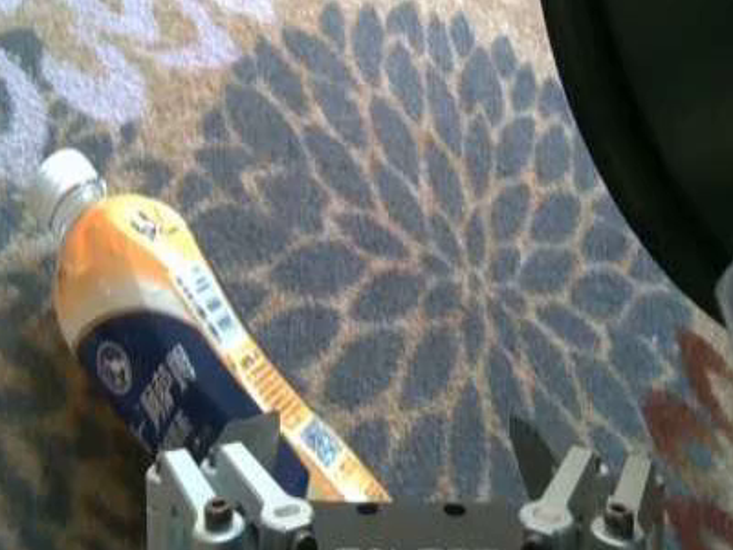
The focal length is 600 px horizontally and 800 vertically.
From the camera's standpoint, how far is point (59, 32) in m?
0.337

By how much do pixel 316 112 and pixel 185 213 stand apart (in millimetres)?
102

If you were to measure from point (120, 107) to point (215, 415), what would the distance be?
6.65 inches

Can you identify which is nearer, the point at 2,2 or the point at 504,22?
the point at 2,2

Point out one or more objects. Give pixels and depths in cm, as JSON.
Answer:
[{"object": "ungrasped bottle", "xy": [167, 343], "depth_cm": 23.9}]

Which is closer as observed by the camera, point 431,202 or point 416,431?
point 416,431

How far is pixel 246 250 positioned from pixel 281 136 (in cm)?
6.7

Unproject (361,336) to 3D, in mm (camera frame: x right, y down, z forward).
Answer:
(-3, 25, 330)

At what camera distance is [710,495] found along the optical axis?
37.1cm

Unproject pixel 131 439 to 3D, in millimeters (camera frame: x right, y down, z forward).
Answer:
(-106, 55, 270)

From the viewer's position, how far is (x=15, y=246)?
284mm

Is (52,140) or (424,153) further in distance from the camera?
(424,153)

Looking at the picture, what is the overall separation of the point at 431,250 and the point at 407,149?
0.192 feet

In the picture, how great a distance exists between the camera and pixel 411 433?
1.045ft

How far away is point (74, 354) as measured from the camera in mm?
253

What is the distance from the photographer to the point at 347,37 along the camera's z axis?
0.417 m

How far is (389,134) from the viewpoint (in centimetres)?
39.4

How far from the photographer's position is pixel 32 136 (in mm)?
308
